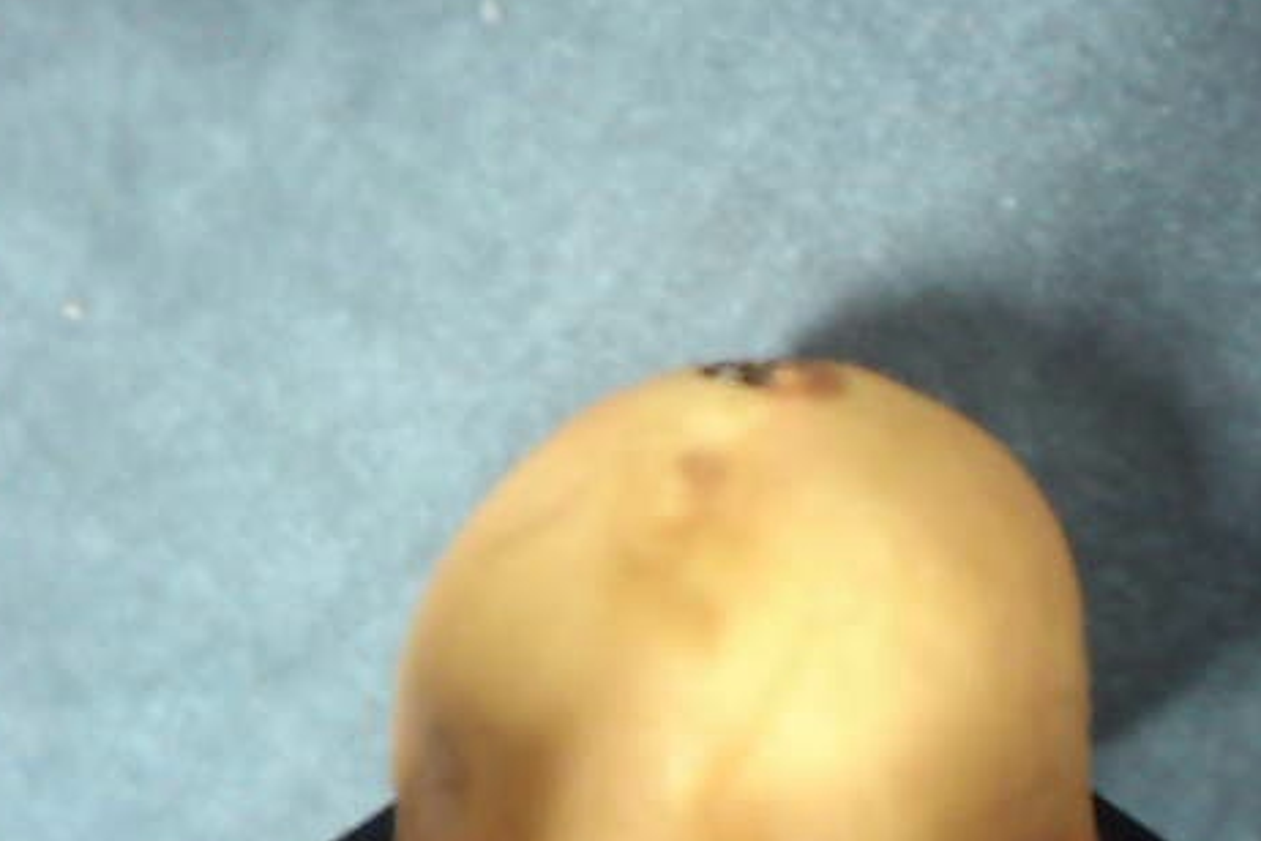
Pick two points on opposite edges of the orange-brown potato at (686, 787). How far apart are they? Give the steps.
Physical span: about 5.2 cm
Edges: (397, 787), (1087, 787)
Span in pixels = 1087 - 397 = 690 px
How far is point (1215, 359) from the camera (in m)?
0.122
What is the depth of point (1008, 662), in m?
0.085
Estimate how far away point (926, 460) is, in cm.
9.0
